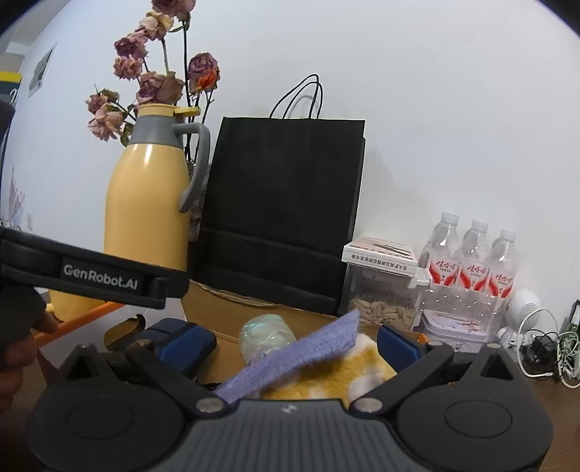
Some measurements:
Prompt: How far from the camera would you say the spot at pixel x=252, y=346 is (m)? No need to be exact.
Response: About 0.26 m.

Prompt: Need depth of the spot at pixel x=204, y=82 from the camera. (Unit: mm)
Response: About 285 mm.

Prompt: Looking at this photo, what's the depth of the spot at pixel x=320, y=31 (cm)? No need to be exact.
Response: About 41 cm.

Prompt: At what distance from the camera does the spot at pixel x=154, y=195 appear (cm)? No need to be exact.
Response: About 31 cm.

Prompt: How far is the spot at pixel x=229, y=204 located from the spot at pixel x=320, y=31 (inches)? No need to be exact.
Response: About 17 in.

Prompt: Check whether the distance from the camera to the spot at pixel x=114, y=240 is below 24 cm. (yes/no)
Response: No.

